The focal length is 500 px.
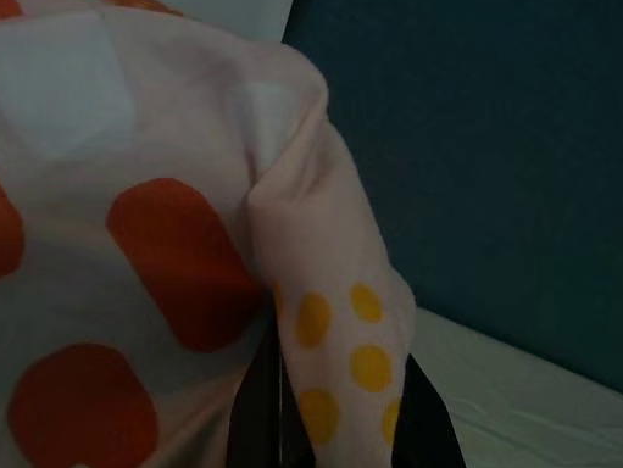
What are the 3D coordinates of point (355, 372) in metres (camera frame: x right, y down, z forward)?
(0.006, 0.019, 0.068)

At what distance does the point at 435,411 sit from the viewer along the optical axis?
71 mm

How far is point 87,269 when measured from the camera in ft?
0.315

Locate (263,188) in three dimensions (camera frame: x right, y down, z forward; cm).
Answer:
(-0.9, -0.8, 8.9)

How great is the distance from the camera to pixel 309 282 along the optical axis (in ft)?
0.242

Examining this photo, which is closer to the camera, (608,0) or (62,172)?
(62,172)

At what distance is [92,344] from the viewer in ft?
0.312

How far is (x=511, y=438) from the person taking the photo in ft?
1.809

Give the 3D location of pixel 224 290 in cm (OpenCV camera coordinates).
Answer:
(-1.7, 1.1, 9.9)

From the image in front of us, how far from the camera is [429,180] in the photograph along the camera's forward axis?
0.414 m

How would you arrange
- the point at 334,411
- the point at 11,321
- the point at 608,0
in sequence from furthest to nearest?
the point at 608,0
the point at 11,321
the point at 334,411

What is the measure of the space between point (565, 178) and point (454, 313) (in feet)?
0.612

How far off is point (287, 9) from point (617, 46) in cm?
21.6

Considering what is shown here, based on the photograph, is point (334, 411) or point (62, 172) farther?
point (62, 172)

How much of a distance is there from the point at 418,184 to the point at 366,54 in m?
0.121

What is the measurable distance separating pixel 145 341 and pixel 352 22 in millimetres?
298

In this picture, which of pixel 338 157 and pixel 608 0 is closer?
pixel 338 157

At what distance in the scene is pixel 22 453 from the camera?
0.292 ft

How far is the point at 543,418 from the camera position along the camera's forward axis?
0.600 metres

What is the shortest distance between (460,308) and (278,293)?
1.566ft

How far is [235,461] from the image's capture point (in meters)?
0.065

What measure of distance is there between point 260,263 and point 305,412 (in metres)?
0.027

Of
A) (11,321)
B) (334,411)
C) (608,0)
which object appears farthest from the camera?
(608,0)
